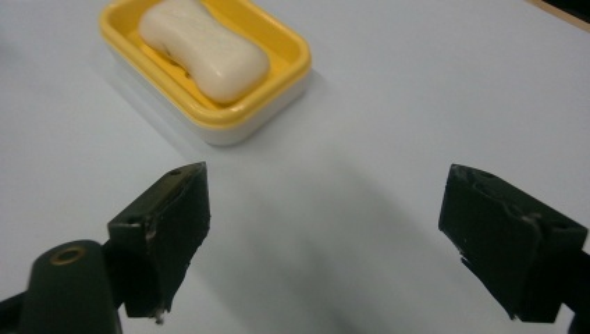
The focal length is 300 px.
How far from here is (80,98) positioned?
0.210m

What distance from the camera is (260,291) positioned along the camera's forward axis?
0.164 metres

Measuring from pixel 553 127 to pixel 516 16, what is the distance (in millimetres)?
138

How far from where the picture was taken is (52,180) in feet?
0.595

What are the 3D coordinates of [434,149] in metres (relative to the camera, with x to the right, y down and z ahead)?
(0.101, -0.012, 0.218)

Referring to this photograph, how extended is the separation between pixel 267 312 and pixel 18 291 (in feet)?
0.412

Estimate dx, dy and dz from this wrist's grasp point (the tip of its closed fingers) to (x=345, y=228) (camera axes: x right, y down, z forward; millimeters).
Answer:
(22, 31, 72)

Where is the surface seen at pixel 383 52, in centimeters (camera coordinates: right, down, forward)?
(7.7, -9.9, 26.0)

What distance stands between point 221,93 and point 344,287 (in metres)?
0.133

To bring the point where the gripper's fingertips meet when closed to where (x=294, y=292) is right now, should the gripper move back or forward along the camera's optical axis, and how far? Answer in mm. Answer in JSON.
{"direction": "forward", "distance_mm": 53}

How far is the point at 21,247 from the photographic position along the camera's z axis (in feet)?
0.534

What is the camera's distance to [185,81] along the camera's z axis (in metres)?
0.207

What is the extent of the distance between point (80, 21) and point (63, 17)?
0.56 inches

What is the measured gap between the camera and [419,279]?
175 mm

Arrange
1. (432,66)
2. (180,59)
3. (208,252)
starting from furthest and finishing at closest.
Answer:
1. (432,66)
2. (180,59)
3. (208,252)

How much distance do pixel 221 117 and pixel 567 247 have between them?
5.95 inches

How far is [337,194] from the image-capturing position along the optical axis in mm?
195

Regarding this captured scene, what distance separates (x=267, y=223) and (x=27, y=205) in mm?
139

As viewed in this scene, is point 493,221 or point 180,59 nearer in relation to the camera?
point 493,221

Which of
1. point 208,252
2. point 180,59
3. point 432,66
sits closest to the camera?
point 208,252

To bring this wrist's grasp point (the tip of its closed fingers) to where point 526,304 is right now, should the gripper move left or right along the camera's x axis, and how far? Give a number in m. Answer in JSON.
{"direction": "right", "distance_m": 0.044}

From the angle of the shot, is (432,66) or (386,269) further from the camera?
(432,66)

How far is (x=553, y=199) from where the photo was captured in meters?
0.208

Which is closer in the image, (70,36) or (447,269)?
(447,269)

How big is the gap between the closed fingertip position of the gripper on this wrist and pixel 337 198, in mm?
84

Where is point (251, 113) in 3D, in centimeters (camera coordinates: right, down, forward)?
(-2.5, -3.1, 17.8)

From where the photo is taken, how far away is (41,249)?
16.3 cm
